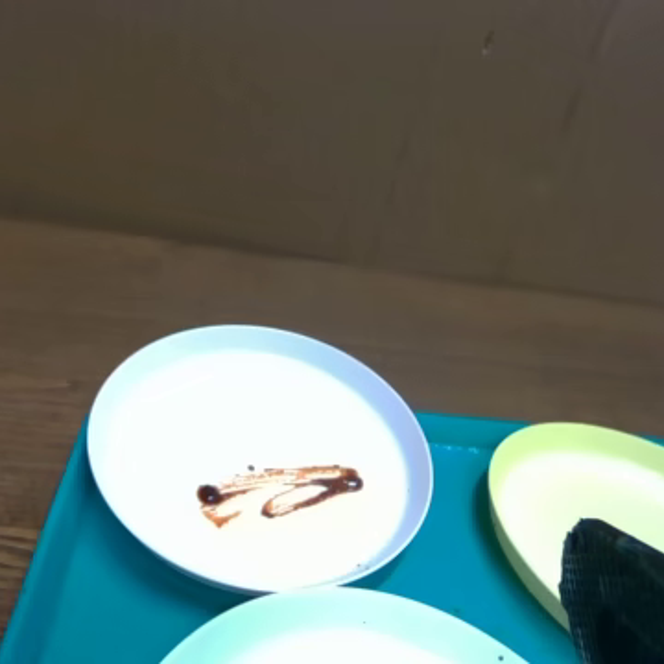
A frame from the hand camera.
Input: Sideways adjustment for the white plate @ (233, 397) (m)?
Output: It's 0.026 metres to the left.
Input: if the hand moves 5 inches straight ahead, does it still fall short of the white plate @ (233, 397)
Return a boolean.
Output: true
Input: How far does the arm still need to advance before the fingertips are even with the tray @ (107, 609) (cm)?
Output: Something like 10.6 centimetres.
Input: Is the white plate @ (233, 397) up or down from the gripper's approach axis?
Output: To aim directly at the white plate @ (233, 397), the end effector must shift, in its own frame, down.
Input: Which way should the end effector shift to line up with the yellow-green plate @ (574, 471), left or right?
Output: Pretty sure it's right.
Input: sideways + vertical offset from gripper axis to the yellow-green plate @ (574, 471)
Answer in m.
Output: It's 0.191 metres to the right and 0.175 metres down.
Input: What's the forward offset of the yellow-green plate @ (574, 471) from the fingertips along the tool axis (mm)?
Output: The yellow-green plate @ (574, 471) is 233 millimetres ahead.
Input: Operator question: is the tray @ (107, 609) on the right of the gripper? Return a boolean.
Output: false
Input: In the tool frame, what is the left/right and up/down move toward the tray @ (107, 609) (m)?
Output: To line the gripper up with the tray @ (107, 609) in its own frame, it should move 0.071 metres to the left and 0.146 metres down.
